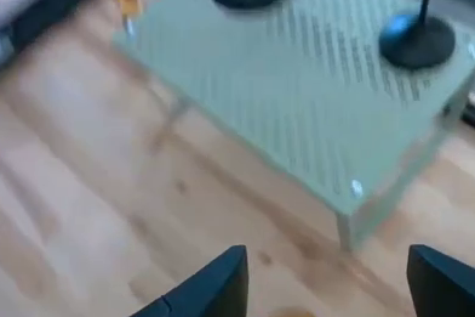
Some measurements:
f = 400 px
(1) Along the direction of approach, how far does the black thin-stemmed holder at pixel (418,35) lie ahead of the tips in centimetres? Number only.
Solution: 27.1
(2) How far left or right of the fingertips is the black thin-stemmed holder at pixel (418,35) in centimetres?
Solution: right by 9.4
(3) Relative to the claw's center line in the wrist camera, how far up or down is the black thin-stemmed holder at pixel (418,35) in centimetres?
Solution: up by 7.0
